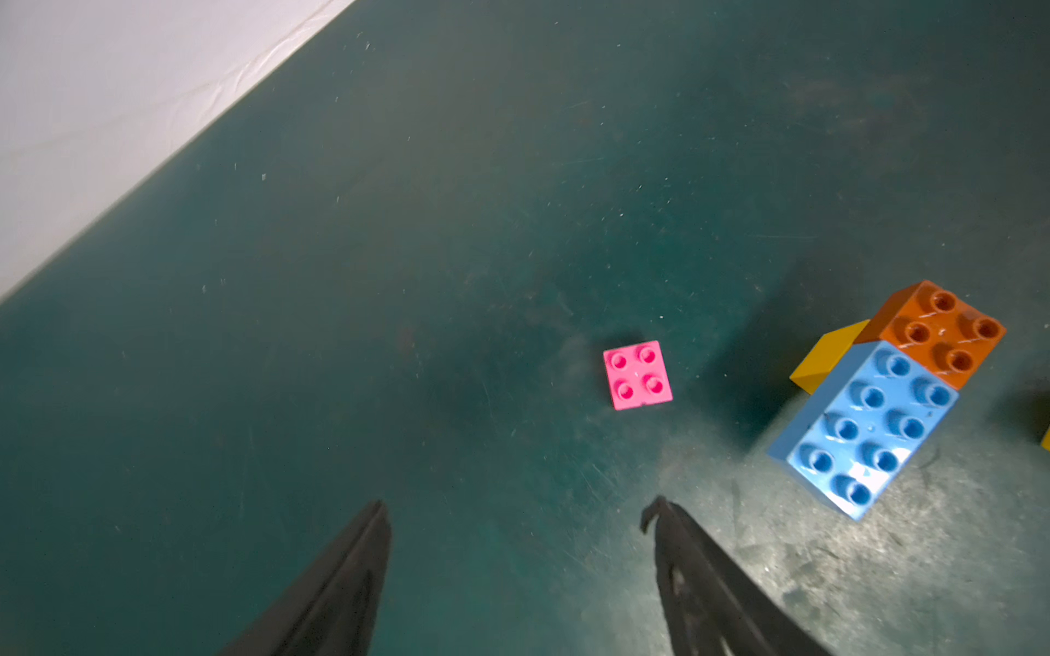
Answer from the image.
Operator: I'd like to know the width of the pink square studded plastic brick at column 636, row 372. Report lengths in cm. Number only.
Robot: 3.1
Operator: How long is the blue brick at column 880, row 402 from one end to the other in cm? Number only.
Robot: 6.1
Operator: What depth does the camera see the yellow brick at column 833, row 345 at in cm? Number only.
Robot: 18.3
